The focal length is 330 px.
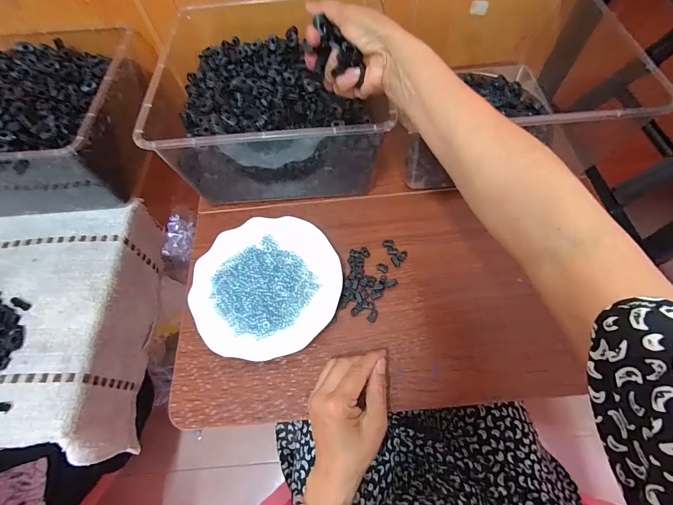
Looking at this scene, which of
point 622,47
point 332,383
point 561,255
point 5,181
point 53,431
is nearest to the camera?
point 561,255

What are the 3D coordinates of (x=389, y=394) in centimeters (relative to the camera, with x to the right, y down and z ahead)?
(5.9, 15.8, 36.7)

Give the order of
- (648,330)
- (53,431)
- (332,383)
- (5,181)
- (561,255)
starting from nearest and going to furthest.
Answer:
1. (648,330)
2. (561,255)
3. (332,383)
4. (53,431)
5. (5,181)

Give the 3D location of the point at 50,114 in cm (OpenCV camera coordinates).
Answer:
(-38.2, -18.4, 43.8)

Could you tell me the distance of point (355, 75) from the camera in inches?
13.31

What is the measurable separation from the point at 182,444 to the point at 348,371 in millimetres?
673

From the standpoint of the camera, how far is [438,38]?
581 mm

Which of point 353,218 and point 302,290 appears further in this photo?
point 353,218

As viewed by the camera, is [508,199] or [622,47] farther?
[622,47]

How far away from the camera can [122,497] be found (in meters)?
0.816

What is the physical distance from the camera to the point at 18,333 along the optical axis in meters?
0.436

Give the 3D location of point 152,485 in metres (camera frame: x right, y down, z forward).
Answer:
(-0.482, 0.610, 0.875)

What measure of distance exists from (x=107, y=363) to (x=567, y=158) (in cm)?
72.2

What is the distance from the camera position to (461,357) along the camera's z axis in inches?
14.98

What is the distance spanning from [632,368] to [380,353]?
0.220 metres

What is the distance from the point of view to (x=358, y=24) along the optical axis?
30.9 cm

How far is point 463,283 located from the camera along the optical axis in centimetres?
41.0

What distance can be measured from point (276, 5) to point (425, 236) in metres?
0.480

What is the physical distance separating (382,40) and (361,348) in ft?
1.081

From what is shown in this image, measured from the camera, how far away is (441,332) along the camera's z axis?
1.298ft

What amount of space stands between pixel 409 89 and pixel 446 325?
0.266 metres

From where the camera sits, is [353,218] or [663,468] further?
[353,218]

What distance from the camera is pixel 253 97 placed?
479 mm
